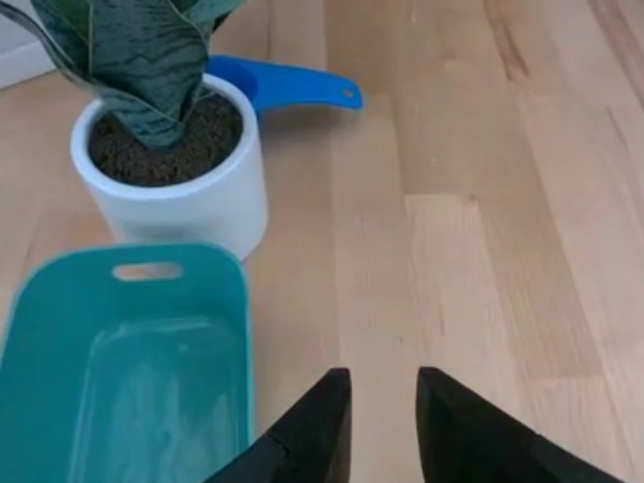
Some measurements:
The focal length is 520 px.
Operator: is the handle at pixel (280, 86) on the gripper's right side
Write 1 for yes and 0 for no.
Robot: 0
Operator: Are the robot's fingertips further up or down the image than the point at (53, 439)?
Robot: Up.
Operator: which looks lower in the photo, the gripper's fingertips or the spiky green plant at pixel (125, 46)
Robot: The gripper's fingertips.
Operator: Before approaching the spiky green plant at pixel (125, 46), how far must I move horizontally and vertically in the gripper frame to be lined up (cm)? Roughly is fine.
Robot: 9 centimetres to the left / 8 centimetres up.
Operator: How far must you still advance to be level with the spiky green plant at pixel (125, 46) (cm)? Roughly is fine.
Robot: Around 12 centimetres.
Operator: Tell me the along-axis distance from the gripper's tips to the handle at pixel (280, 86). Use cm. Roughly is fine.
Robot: Around 29 centimetres.
